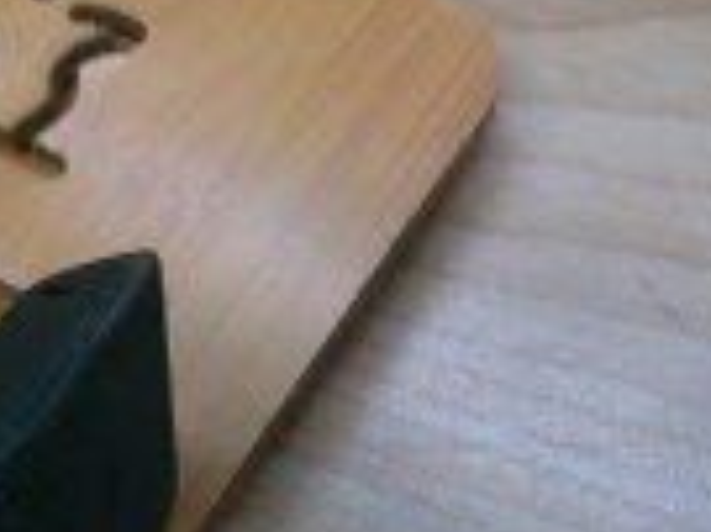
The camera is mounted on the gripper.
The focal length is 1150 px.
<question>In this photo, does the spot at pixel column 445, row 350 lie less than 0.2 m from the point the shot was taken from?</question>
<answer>Yes</answer>
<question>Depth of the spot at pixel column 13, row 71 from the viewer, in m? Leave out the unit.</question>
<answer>0.132</answer>
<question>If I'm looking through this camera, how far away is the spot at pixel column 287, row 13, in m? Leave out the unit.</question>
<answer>0.123</answer>
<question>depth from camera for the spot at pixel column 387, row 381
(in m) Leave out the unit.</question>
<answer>0.121</answer>
